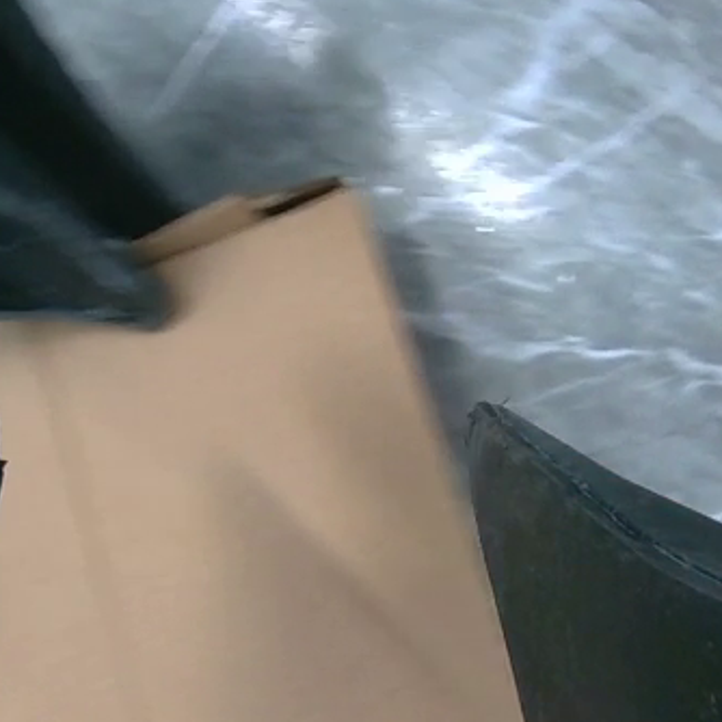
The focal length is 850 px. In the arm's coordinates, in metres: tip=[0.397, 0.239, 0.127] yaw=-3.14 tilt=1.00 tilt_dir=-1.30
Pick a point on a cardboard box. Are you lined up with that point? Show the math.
Cardboard box: at (232, 640)
Going straight down, the gripper lands at: (333, 411)
Gap right in the picture ~ -0.025 m
Gap up in the picture ~ -0.056 m
Picture right, in the arm's axes = (cos(yaw), sin(yaw)) = (cos(-3.14), sin(-3.14)) = (-1.000, -0.002)
Picture up, in the arm's axes = (-sin(yaw), cos(yaw)) = (0.002, -1.000)
Move = gap right * picture right + gap up * picture up = -0.025 * (-1.000, -0.002) + (-0.056) * (0.002, -1.000) = (0.025, 0.056) m
Target = tip + move = (0.397, 0.239) + (0.025, 0.056) = (0.422, 0.295) m
Length of the move = sqrt(0.025**2 + 0.056**2) = 0.061 m
Lined up (within 0.02 m)? 0.061 >= 0.02, so no
